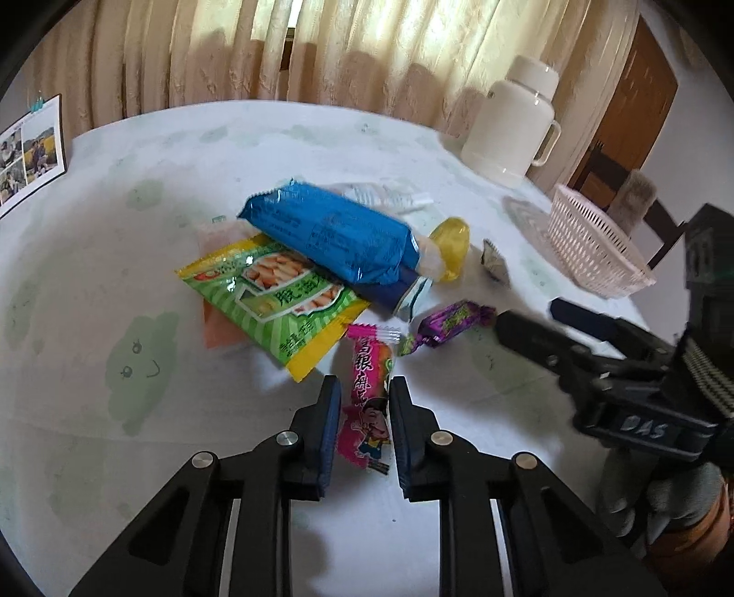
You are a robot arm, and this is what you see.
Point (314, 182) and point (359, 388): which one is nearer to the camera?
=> point (359, 388)
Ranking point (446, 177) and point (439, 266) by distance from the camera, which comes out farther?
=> point (446, 177)
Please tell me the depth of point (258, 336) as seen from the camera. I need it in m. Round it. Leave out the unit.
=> 0.11
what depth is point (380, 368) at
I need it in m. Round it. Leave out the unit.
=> 0.13
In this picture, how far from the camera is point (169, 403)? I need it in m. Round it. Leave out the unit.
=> 0.10
